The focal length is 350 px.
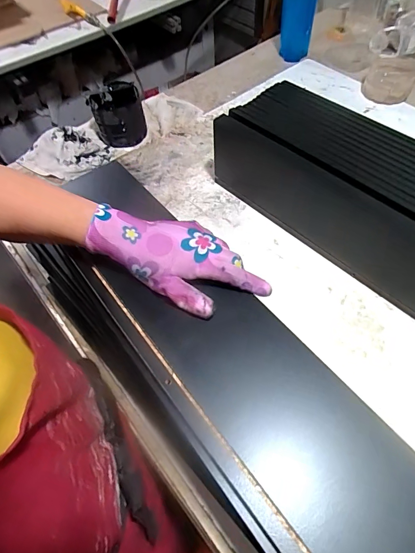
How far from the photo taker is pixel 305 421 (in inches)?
12.34

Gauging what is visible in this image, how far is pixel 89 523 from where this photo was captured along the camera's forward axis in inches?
9.56

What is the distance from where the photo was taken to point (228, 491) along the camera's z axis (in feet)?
0.932

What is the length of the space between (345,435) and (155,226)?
0.272 metres

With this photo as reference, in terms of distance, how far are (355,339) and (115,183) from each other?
17.21 inches

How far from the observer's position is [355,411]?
308 millimetres

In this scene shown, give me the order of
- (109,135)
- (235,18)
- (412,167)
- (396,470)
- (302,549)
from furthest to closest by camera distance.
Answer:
(235,18) → (109,135) → (412,167) → (396,470) → (302,549)

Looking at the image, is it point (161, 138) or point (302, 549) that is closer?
point (302, 549)

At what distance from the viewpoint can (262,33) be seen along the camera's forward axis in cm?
184.9

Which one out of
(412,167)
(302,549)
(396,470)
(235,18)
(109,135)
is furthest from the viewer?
(235,18)

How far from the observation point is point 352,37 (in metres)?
1.055

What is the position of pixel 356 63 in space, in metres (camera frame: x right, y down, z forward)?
(0.422, -0.605, 1.005)

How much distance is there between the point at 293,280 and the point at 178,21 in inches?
58.92

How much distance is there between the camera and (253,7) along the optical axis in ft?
6.085

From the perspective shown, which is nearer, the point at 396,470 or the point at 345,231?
the point at 396,470

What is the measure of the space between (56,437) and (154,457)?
0.697 ft

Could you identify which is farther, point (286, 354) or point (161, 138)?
point (161, 138)

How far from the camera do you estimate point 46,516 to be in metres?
0.214

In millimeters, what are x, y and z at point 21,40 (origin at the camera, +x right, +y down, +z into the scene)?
(-685, -872, 1309)

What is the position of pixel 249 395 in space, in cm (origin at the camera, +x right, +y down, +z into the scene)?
(3.8, 10.9, 32.5)

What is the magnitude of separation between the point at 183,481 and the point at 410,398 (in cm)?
30.1

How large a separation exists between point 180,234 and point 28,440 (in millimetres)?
232

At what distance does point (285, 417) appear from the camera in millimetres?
317
